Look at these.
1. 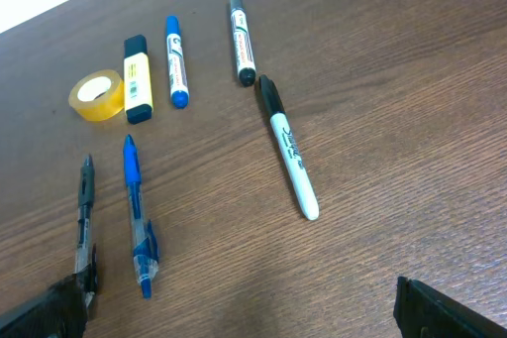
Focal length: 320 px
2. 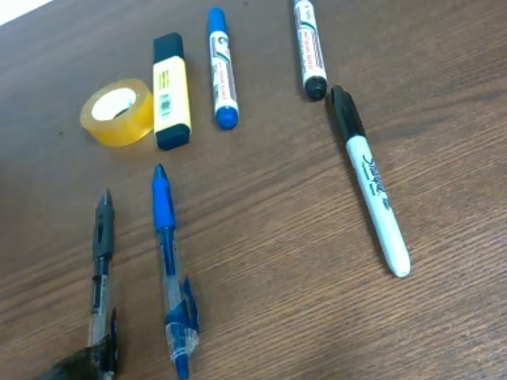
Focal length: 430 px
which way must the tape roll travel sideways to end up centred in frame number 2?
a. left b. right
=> b
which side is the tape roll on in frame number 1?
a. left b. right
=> a
